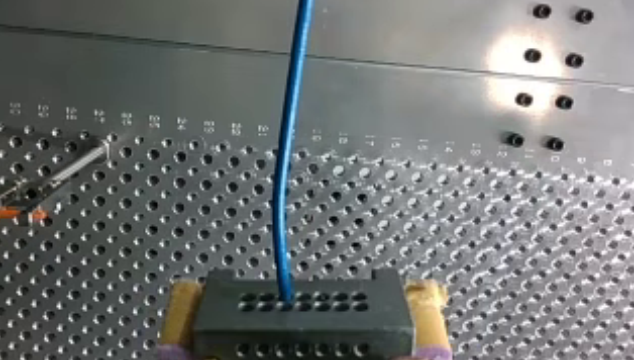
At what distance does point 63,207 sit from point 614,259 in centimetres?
43.1

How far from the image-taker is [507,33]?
0.440m

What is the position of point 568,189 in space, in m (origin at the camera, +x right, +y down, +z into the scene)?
(0.191, 0.007, 0.472)

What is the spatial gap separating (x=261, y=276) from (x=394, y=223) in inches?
4.49

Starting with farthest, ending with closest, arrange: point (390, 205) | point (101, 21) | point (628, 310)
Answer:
point (628, 310)
point (390, 205)
point (101, 21)

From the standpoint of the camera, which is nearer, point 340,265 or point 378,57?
point 378,57

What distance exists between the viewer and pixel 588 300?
498 millimetres

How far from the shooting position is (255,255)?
0.475m

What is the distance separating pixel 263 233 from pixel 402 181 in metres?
0.115

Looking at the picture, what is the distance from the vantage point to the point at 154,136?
1.469 ft

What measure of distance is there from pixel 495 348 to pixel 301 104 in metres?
0.259

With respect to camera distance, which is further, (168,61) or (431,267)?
(431,267)

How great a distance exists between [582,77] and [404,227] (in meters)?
0.166

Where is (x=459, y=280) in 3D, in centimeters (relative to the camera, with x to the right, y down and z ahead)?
(11.4, 8.0, 48.8)

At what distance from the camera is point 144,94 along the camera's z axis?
0.440 meters

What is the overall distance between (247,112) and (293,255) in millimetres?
120

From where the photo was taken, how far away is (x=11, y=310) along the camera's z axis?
1.566 feet

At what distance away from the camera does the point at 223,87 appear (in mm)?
442

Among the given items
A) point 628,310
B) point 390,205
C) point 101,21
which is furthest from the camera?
point 628,310

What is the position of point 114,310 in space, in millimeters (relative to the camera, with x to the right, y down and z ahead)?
(-165, 106, 485)

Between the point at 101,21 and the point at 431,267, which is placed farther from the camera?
the point at 431,267

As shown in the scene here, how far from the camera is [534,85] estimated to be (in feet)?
1.479

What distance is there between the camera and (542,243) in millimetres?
482
